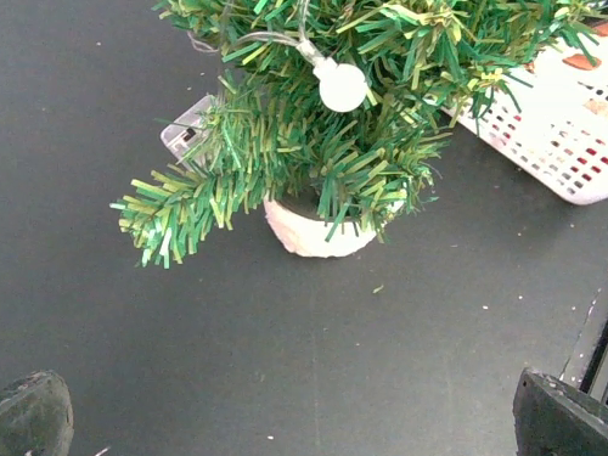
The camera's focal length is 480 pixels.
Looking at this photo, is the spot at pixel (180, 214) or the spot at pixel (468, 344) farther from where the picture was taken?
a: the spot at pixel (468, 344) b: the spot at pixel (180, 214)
a
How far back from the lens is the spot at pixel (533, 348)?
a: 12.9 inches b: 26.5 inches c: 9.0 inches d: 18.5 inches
a
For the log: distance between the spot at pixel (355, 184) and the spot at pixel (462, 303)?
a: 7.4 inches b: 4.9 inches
a
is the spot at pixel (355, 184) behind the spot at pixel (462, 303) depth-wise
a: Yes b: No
b
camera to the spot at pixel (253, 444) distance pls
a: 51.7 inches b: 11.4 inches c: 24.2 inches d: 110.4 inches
b
